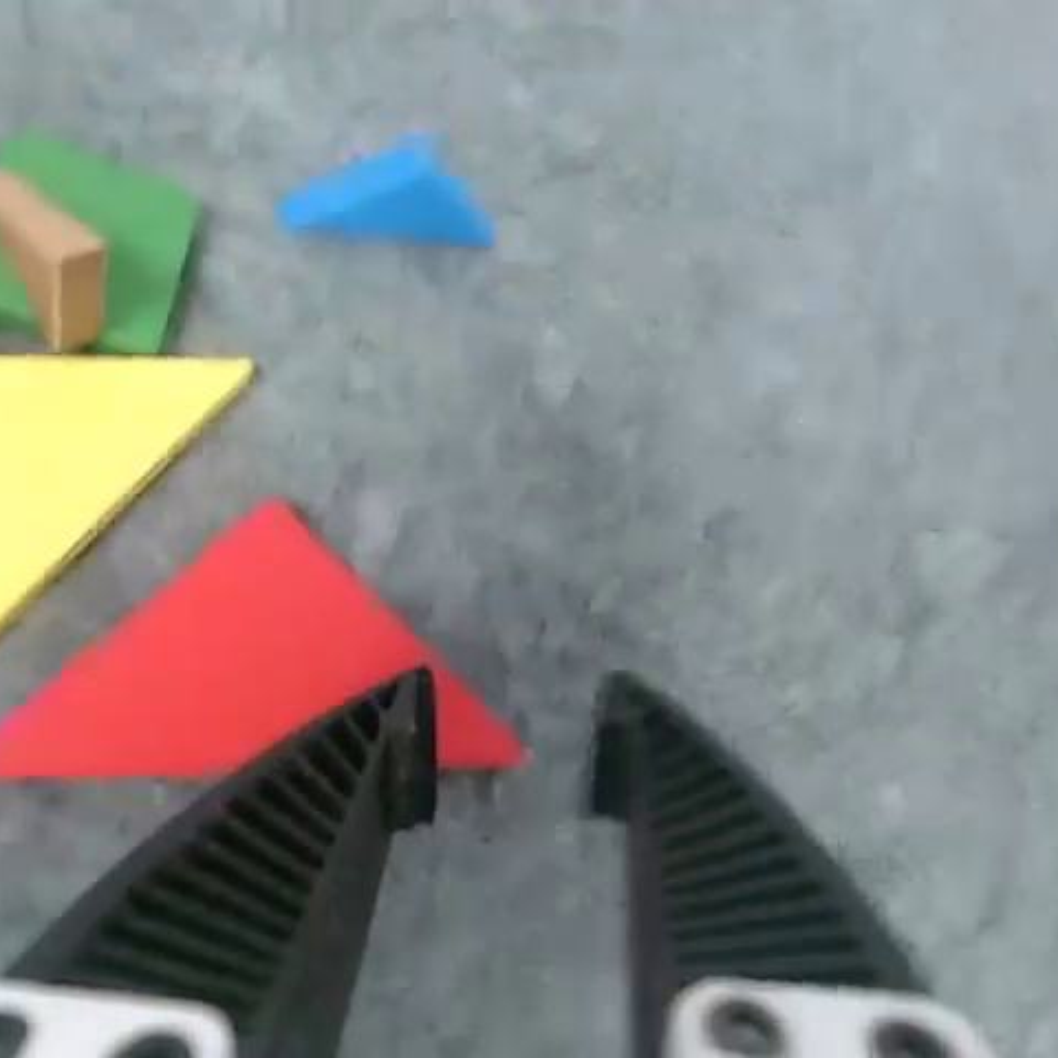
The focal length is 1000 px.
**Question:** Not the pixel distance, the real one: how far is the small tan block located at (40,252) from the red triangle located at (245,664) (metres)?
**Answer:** About 0.075 metres apart.

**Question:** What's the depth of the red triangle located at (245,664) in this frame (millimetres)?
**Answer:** The camera is 174 millimetres from the red triangle located at (245,664).

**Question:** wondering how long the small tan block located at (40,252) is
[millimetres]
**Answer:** It's about 32 millimetres long.

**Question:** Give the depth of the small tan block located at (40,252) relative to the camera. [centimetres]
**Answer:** It's about 16.1 centimetres away.

